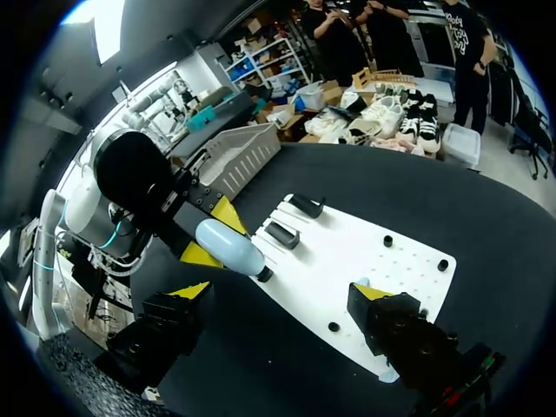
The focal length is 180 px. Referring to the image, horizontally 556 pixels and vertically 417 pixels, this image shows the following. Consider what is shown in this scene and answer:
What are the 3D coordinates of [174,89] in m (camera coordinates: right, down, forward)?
(-0.804, -0.959, 0.941)

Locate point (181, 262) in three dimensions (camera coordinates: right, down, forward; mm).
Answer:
(-245, 109, 389)

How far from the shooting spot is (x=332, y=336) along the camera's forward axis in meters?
0.169

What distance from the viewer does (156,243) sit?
52.3 centimetres

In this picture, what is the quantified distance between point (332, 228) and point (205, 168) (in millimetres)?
586

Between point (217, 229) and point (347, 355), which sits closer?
point (217, 229)

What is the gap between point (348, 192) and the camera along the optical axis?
0.954 feet

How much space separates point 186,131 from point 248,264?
3.315m

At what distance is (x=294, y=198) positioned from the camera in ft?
0.951

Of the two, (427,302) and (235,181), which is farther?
(235,181)

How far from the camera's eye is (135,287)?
0.437m

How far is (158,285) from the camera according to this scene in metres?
0.379

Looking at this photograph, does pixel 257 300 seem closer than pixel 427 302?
No

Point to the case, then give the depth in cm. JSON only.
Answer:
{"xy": [231, 248], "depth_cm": 11.5}

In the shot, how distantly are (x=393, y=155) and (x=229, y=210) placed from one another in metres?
0.318

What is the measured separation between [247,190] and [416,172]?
36.7cm

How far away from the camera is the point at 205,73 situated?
3.216m

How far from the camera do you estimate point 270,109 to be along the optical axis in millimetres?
2347
